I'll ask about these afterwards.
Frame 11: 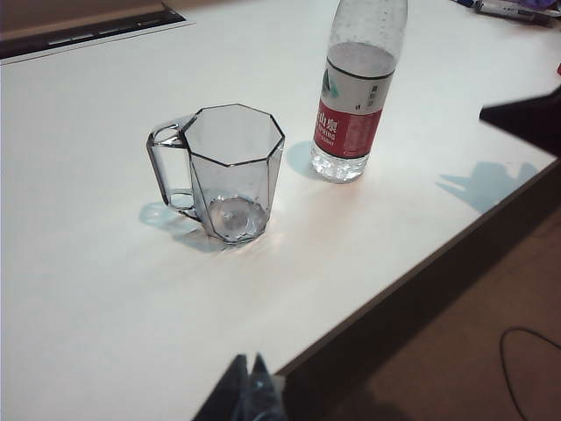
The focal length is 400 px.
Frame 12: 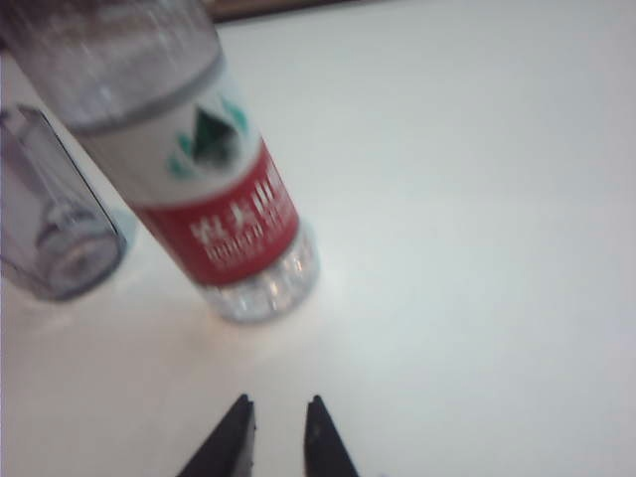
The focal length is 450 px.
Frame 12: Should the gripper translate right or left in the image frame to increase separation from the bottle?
right
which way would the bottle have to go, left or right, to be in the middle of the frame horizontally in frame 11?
left
